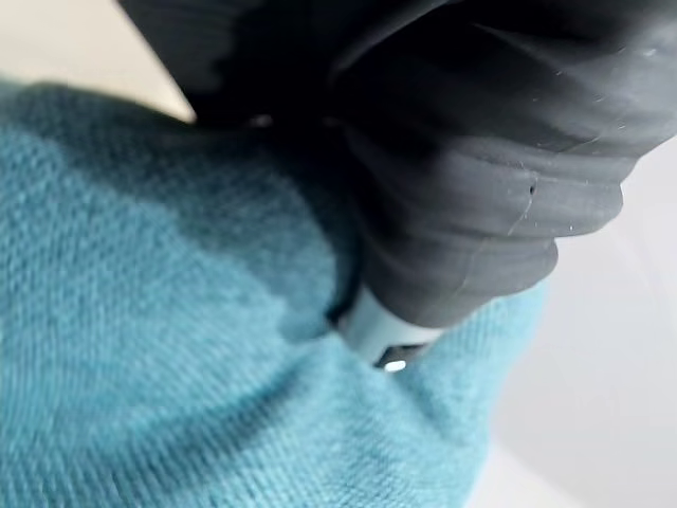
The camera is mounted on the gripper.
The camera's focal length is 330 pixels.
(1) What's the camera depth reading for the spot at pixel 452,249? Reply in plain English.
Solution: The depth of the spot at pixel 452,249 is 66 mm.
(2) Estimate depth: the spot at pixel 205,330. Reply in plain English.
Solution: The image puts the spot at pixel 205,330 at a depth of 74 mm.
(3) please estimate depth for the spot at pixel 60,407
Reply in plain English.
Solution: The camera sees the spot at pixel 60,407 at a depth of 65 mm.
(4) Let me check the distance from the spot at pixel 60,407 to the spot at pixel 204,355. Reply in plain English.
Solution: The vector from the spot at pixel 60,407 to the spot at pixel 204,355 has a length of 28 mm.
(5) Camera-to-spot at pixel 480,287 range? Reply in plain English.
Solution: The z-distance from the camera to the spot at pixel 480,287 is 70 mm.
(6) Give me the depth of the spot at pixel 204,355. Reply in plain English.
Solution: As far as I can tell, the spot at pixel 204,355 is 74 mm from the camera.
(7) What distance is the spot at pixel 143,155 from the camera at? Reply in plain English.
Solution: The distance between the lens and the spot at pixel 143,155 is 73 mm.
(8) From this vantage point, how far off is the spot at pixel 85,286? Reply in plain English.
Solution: The estimated depth of the spot at pixel 85,286 from the camera is 67 mm.
